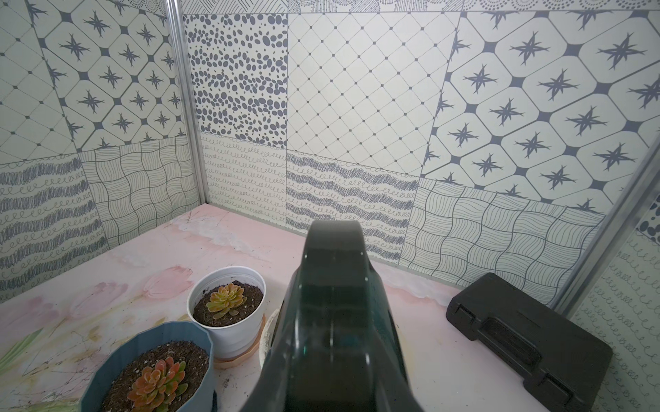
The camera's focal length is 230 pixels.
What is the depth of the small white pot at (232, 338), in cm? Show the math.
Actual span ≈ 14.5 cm
Edge pixels: (210, 273), (254, 341)
Span in pixels = √((254 − 210)² + (341 − 273)²) = 81 px
Depth = focal length × actual span ÷ span in pixels = 230 × 14.5 ÷ 81 = 41.2 cm
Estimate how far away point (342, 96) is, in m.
0.622
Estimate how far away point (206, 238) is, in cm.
74.4
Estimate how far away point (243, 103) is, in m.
0.750
